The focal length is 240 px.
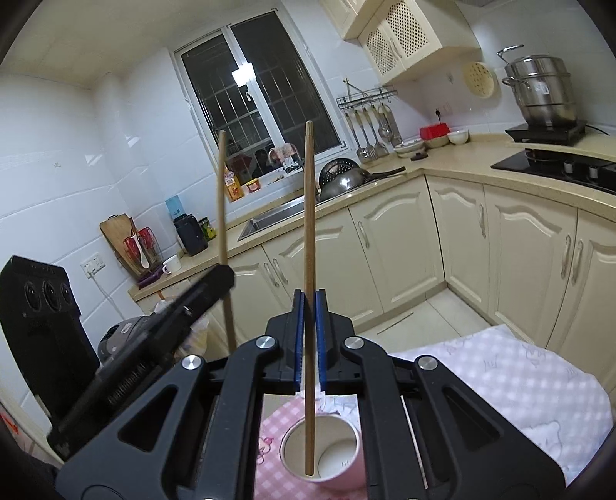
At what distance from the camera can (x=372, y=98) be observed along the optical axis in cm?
143.7

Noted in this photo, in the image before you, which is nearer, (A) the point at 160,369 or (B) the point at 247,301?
(A) the point at 160,369

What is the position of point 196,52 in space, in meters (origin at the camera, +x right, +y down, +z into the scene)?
(-0.893, -1.444, 1.275)

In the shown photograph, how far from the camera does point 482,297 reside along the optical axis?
91.7cm

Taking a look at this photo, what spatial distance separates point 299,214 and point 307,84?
105.6 cm

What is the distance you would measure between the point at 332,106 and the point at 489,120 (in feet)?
3.476

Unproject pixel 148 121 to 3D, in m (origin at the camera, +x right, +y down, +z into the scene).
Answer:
(-1.162, -0.833, 1.270)

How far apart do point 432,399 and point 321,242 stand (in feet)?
3.466

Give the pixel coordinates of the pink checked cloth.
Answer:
[277,437]

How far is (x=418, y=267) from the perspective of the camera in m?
1.227

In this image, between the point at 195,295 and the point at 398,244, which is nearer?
the point at 195,295

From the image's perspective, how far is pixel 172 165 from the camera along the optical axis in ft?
4.598

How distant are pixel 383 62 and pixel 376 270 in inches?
52.92

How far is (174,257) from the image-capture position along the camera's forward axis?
3.755 feet

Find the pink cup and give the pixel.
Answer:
[349, 467]

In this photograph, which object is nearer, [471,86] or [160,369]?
[160,369]

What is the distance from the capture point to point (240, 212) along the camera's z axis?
5.273 ft

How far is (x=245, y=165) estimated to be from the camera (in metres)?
1.598

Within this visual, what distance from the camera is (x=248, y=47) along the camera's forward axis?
4.312ft
